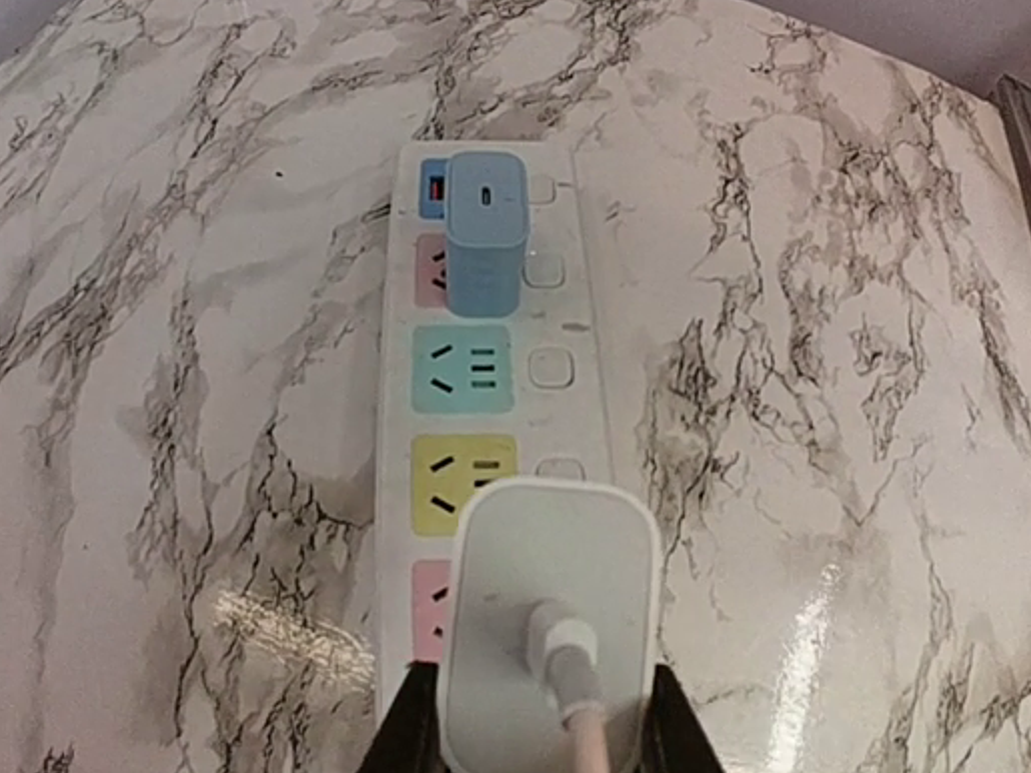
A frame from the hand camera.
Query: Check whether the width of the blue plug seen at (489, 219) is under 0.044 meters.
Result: Yes
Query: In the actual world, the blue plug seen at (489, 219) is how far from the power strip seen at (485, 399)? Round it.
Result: 0.06 meters
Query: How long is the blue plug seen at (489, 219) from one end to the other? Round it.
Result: 0.06 meters
